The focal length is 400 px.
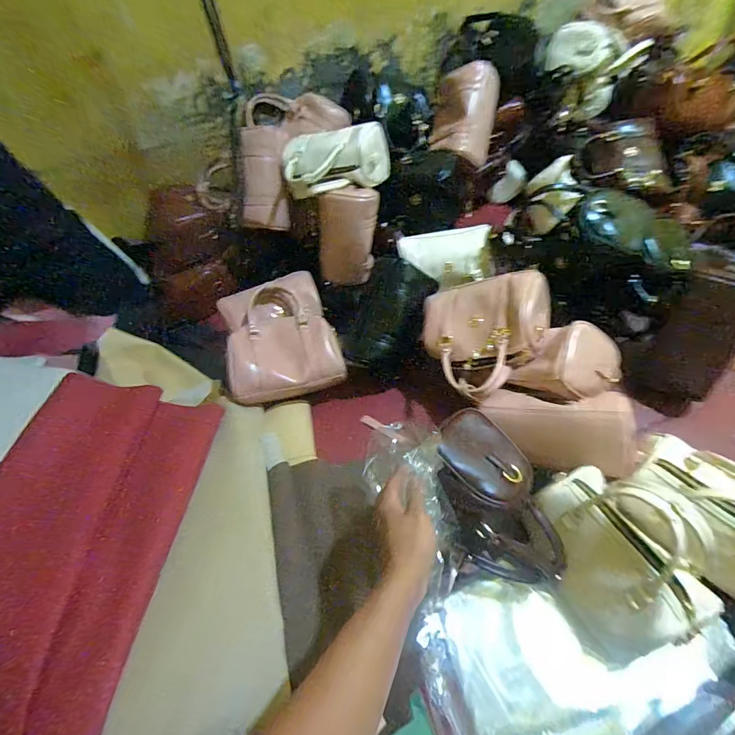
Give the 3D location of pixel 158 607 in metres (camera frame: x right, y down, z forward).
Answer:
(-0.279, 0.321, 0.540)

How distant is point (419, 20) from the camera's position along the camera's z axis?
1.12 m

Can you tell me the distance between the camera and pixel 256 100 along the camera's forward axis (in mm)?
1041

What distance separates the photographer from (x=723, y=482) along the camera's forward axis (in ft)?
1.82

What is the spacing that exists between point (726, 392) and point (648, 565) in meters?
0.48

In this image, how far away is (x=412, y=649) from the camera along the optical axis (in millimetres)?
567

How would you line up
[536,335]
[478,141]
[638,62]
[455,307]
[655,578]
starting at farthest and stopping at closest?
[638,62]
[478,141]
[455,307]
[536,335]
[655,578]

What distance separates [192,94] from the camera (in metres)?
1.04

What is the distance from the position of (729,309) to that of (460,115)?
2.519 ft

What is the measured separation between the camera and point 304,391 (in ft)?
2.67

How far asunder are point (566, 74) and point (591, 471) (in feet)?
3.81

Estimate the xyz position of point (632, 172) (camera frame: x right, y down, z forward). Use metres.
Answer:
(0.642, -0.473, 0.979)

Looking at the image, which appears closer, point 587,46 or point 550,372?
point 550,372

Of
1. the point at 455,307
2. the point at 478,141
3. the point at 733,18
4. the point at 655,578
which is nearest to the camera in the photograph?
the point at 655,578

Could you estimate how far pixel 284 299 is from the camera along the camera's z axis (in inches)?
35.83

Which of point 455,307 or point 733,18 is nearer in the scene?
point 455,307

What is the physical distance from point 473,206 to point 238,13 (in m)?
0.80

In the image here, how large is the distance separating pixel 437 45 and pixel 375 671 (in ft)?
4.80

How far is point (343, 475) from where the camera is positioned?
29.17 inches

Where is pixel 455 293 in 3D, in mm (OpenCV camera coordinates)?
(174, -147, 801)

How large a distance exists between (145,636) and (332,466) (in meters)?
0.36

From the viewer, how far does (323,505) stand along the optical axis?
26.01 inches

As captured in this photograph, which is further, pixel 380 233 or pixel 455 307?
pixel 380 233
